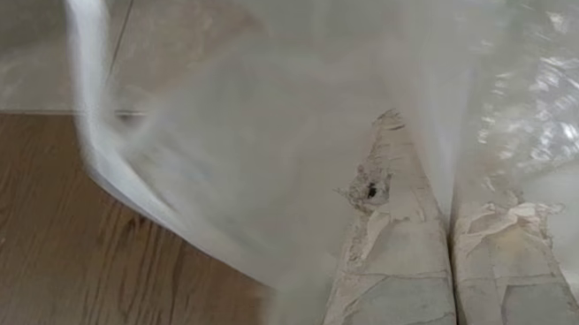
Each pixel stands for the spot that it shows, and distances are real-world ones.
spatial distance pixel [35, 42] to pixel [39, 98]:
11.3 centimeters.
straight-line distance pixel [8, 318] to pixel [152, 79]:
38.1 centimeters.
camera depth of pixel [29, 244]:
83.5 centimeters.
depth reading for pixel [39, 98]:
94.3 centimeters.
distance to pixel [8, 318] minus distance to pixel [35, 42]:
-20.0 centimeters.
